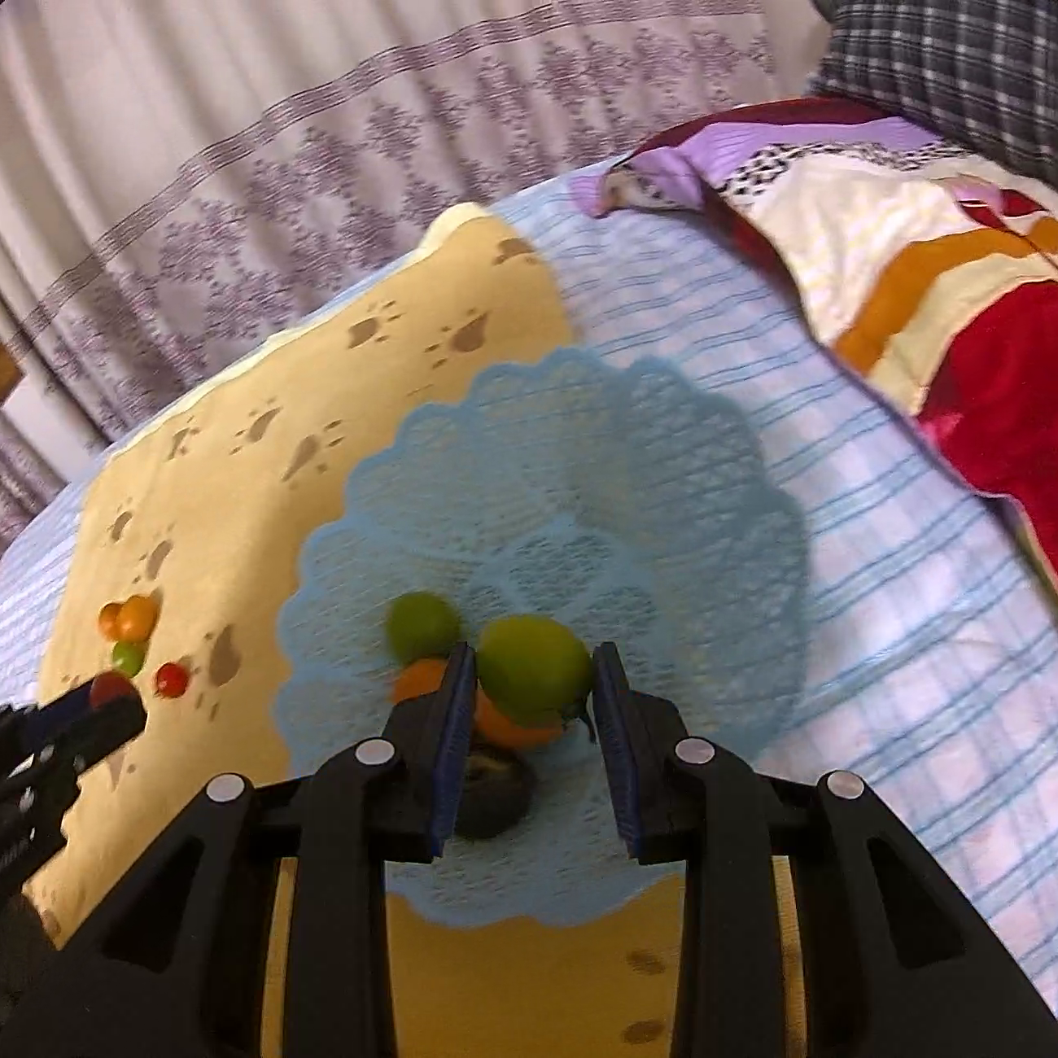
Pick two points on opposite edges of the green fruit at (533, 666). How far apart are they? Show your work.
True size ≈ 2.7 cm
Edges: (529, 614), (539, 727)
Size in pixels = sqrt((539 - 529)^2 + (727 - 614)^2) = 113 px
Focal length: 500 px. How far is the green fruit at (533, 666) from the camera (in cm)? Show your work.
Depth = focal length * true size / size in pixels = 500 * 2.7 / 113 = 11.9 cm
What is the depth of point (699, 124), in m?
0.290
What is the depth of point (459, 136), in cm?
64.2
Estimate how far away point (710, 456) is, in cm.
15.9
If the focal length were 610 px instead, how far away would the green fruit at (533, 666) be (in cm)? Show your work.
Depth = focal length * true size / size in pixels = 610 * 2.7 / 113 = 14.6 cm
